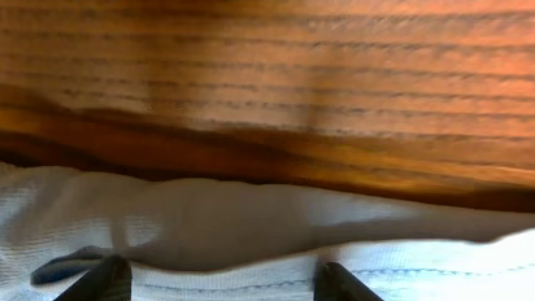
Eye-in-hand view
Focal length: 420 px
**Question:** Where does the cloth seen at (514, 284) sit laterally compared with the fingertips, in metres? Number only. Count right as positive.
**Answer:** 0.077

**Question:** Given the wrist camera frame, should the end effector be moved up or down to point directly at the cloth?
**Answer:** down

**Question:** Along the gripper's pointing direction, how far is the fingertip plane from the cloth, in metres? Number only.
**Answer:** 0.011

